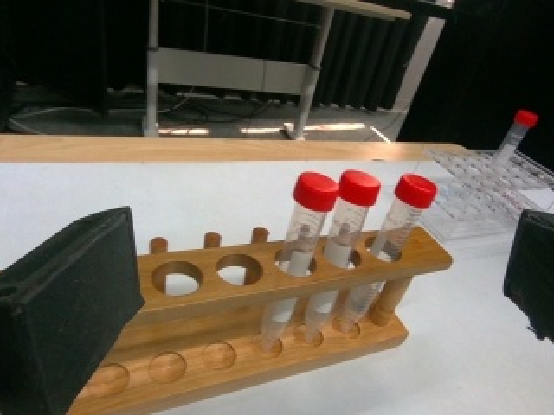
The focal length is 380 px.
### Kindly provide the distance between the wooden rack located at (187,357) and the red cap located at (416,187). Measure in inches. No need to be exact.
Approximately 6 in

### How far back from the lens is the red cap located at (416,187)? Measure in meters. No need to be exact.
Approximately 0.20 m

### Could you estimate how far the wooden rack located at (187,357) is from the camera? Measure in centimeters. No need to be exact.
Approximately 22 cm

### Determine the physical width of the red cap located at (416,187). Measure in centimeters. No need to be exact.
Approximately 2 cm

